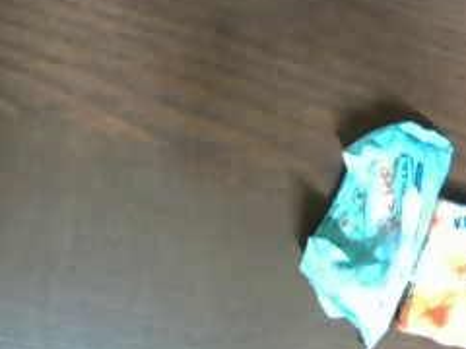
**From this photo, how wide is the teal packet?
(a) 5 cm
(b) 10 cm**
a

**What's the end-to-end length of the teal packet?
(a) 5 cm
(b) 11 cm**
b

